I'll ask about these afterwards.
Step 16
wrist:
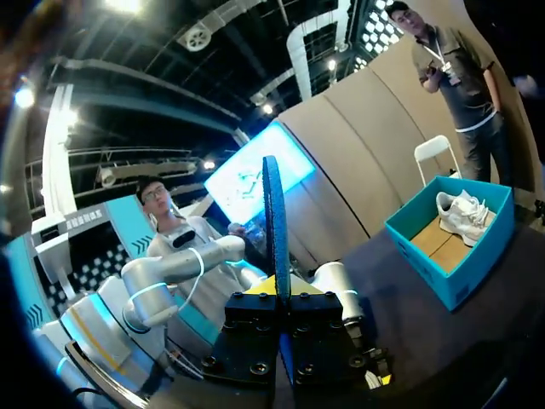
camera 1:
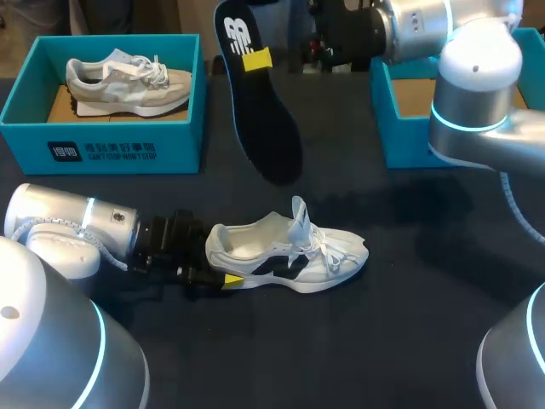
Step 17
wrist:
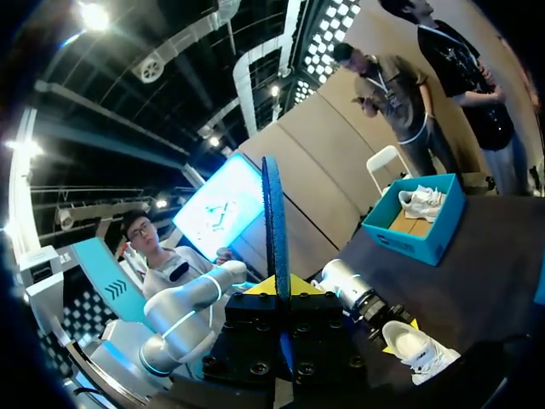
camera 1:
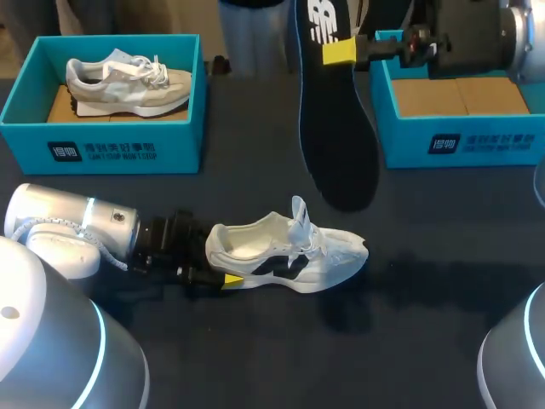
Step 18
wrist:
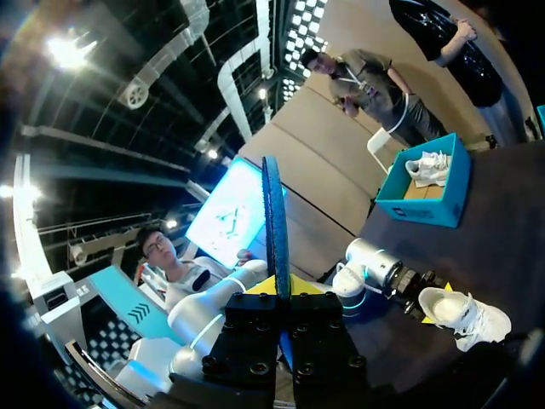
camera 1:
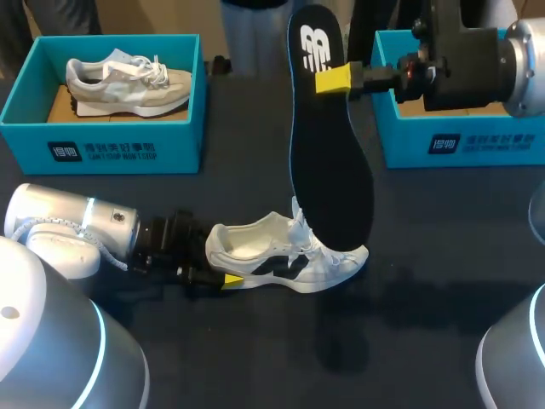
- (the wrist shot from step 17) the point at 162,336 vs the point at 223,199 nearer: the point at 162,336
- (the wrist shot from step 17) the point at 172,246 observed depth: 2.10 m
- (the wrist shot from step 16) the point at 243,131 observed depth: 5.78 m
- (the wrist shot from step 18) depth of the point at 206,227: 1.75 m
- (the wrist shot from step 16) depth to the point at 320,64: 4.44 m
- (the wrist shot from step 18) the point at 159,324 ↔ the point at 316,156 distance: 3.00 m
